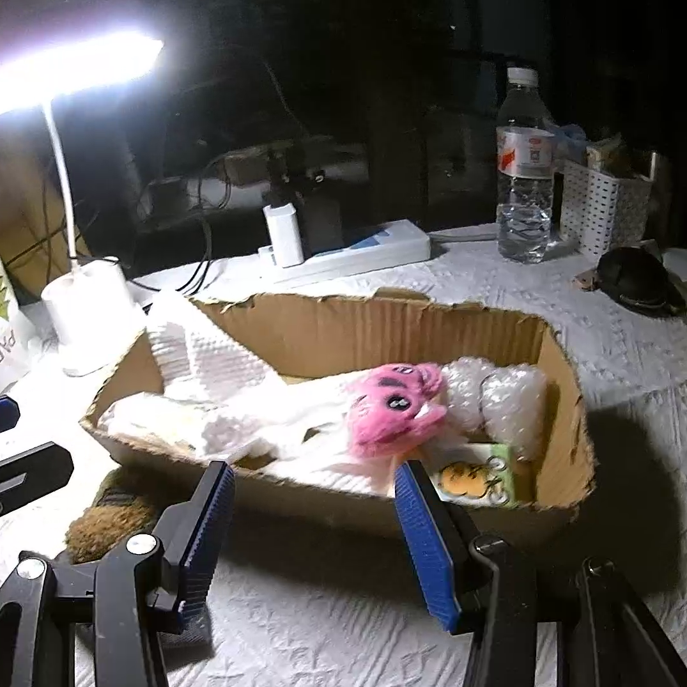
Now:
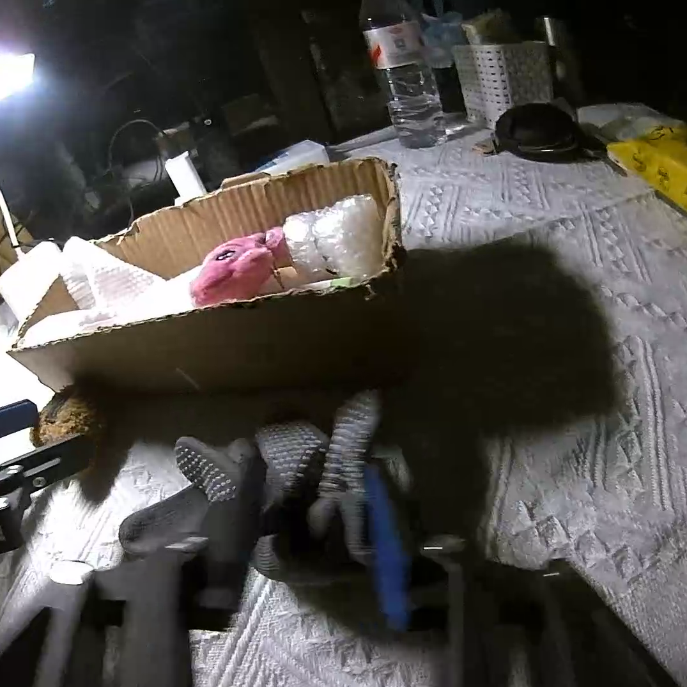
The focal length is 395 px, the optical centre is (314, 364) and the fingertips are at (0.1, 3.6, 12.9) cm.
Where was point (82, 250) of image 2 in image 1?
[177, 306]
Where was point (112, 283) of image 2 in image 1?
[216, 363]
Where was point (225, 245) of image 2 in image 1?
[382, 376]
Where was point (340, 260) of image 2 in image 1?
[503, 430]
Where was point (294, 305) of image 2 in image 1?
[515, 515]
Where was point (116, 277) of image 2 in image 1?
[223, 357]
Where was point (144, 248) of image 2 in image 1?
[253, 325]
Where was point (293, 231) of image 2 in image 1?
[455, 380]
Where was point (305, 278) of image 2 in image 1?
[459, 434]
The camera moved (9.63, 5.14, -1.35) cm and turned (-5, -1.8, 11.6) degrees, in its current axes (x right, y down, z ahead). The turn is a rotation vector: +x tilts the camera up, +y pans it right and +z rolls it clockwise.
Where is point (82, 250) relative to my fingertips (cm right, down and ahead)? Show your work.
Match in image 1: (177, 306)
Lens distortion: too large to triangulate
Depth ≈ 26.3 cm
Right of the camera ≈ -18.3 cm
Down from the camera ≈ -9.0 cm
Offset = (right, down, depth) - fingertips = (-18.3, -9.0, 26.3) - (0.1, 3.6, 12.9) = (-18.4, -12.6, 13.4) cm
If I closed now, would that point be between the fingertips? no
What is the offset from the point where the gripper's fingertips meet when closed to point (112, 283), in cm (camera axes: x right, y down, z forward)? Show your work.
Match in image 1: (216, 363)
Lens distortion: too large to triangulate
Depth ≈ 26.7 cm
Right of the camera ≈ -15.3 cm
Down from the camera ≈ -6.2 cm
Offset = (right, down, depth) - fingertips = (-15.3, -6.2, 26.7) - (0.1, 3.6, 12.9) = (-15.4, -9.8, 13.8) cm
If I closed now, would that point be between the fingertips? no
